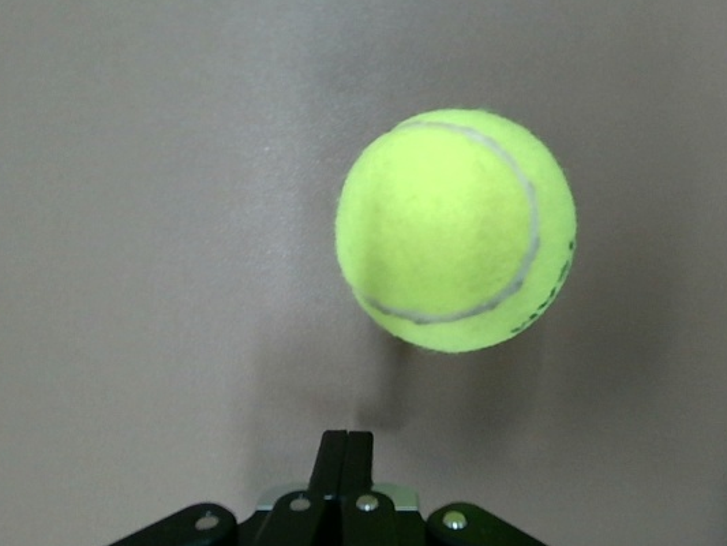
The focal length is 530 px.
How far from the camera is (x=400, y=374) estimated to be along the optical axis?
0.183 meters

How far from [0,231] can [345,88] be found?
13.0 cm

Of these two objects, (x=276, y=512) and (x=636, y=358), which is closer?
(x=276, y=512)

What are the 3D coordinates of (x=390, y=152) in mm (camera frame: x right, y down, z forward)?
(7, -31, 133)

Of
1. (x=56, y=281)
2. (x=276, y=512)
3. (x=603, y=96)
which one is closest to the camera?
(x=276, y=512)

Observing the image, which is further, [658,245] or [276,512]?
[658,245]

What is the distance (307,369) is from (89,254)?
0.086 m

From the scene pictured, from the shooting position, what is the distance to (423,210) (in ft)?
0.424

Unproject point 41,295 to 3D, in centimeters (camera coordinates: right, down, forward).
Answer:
(-11.3, 0.8, 18.9)

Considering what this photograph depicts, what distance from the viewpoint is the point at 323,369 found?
18.4 cm

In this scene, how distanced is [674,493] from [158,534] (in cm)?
16.8

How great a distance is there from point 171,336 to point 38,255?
54 millimetres

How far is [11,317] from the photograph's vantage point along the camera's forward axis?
7.49 inches

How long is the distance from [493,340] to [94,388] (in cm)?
14.2

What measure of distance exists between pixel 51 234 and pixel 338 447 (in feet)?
0.408

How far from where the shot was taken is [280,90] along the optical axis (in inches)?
6.87

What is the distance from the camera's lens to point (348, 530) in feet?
0.353

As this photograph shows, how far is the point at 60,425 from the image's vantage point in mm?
194

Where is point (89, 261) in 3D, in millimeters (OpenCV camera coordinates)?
(-95, -4, 186)

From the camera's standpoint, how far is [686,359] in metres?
0.175

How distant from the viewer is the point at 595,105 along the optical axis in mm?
168

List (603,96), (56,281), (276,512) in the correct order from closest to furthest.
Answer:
(276,512), (603,96), (56,281)

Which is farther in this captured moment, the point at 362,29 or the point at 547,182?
the point at 362,29
